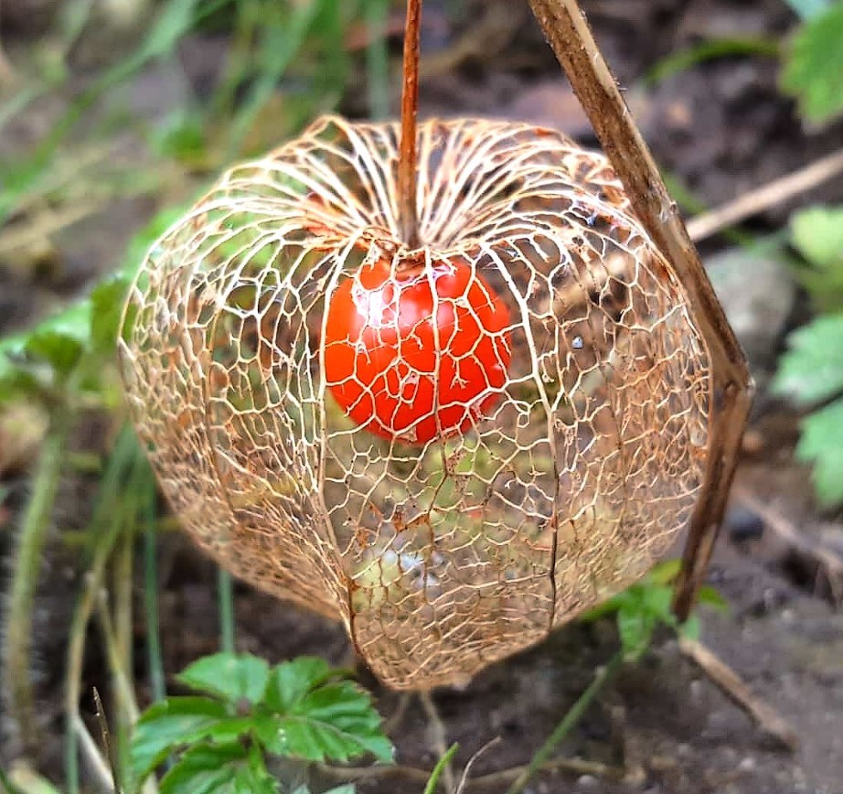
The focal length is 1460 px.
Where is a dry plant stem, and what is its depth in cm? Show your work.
Pixel: (30, 580)
Opposite edges: (25, 747), (60, 410)
Apparent span = sqrt((60 - 25)^2 + (747 - 410)^2) = 339 px
Actual span ≈ 4.8 cm
Distance = focal length * actual span / apparent span = 1460 * 4.8 / 339 = 20.7 cm
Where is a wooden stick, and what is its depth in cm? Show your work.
Pixel: (740, 692)
Opposite edges: (680, 638), (796, 746)
Apparent span = sqrt((796 - 680)^2 + (746 - 638)^2) = 158 px
Actual span ≈ 2.2 cm
Distance = focal length * actual span / apparent span = 1460 * 2.2 / 158 = 20.3 cm
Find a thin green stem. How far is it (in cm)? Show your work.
Pixel: (152, 595)
Opposite edges: (148, 477), (155, 702)
Apparent span = sqrt((155 - 148)^2 + (702 - 477)^2) = 225 px
Actual span ≈ 3.3 cm
Distance = focal length * actual span / apparent span = 1460 * 3.3 / 225 = 21.4 cm
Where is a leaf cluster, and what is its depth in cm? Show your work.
Pixel: (651, 609)
Opposite edges: (581, 618), (711, 587)
Apparent span = sqrt((711 - 581)^2 + (618 - 587)^2) = 134 px
Actual span ≈ 1.8 cm
Distance = focal length * actual span / apparent span = 1460 * 1.8 / 134 = 19.6 cm
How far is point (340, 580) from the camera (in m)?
0.17
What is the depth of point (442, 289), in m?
0.17
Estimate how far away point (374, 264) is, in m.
0.17
